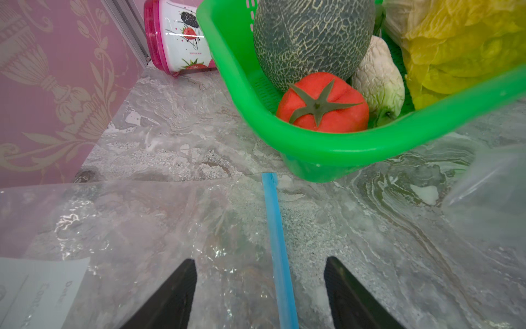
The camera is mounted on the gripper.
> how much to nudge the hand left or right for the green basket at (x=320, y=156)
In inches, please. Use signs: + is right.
1
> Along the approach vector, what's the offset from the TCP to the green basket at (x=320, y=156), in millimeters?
16
